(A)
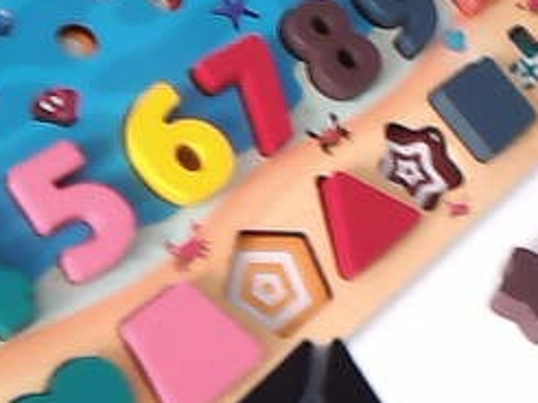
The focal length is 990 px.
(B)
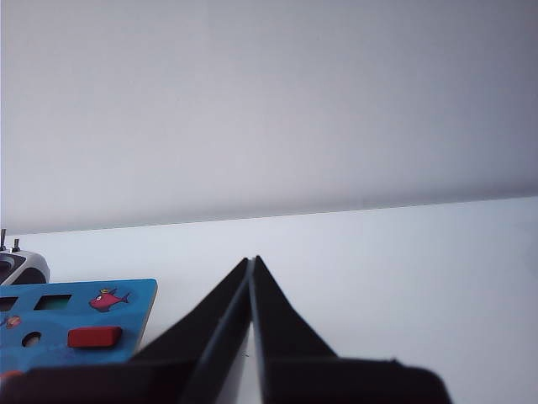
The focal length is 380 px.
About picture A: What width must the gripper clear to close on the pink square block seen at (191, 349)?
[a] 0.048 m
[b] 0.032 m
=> b
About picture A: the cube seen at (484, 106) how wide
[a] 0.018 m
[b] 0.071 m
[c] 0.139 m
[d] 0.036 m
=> d
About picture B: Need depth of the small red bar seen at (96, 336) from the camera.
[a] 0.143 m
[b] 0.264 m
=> b
